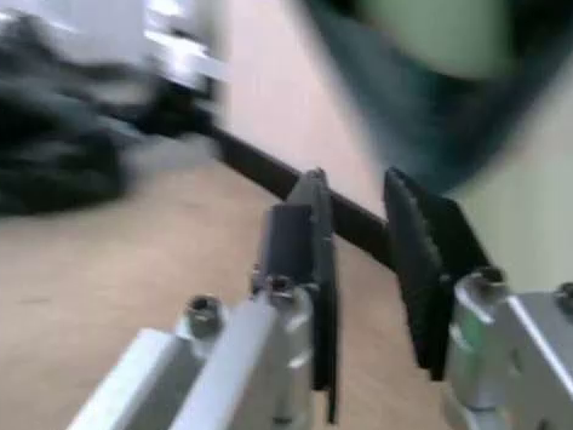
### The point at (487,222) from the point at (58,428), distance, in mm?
Somewhere around 457 millimetres.

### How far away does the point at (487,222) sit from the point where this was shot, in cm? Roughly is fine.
The depth is 45 centimetres.

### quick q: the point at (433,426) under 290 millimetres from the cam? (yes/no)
no

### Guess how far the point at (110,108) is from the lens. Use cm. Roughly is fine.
The camera is 87 centimetres from the point at (110,108).

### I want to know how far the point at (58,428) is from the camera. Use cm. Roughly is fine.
Estimated at 35 centimetres.

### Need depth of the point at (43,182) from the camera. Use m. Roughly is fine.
Its depth is about 0.60 metres.

